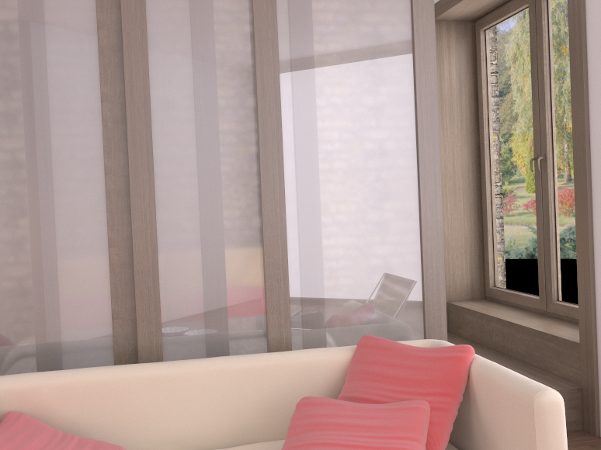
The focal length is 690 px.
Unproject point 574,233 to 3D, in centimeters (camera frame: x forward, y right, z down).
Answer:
(448, 176, 5)

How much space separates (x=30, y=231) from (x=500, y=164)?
372 centimetres

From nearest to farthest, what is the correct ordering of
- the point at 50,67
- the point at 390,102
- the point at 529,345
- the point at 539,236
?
the point at 50,67 < the point at 390,102 < the point at 529,345 < the point at 539,236

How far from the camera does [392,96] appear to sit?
2.99m

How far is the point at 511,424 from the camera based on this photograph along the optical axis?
7.12ft

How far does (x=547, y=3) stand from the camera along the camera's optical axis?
4.63m

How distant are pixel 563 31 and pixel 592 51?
0.88 metres

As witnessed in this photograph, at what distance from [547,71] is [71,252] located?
3.40 metres

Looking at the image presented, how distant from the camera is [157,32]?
2824 mm

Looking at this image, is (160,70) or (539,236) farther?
(539,236)

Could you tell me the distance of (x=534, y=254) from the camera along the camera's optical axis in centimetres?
495

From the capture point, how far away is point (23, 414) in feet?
7.86

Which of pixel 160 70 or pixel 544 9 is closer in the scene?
pixel 160 70

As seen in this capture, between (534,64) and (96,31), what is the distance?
316 centimetres

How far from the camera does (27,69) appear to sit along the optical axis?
2.76 meters

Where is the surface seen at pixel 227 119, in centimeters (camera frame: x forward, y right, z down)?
(289, -31, -44)

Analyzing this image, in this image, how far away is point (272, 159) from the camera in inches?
113

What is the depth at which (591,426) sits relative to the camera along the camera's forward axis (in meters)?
3.81

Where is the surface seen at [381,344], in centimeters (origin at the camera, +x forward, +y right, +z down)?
(264, 31, 46)

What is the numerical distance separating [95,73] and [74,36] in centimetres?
17

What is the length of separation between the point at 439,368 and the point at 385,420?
0.97 ft

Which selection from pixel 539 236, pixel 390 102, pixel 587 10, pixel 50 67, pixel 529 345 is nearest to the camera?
pixel 50 67
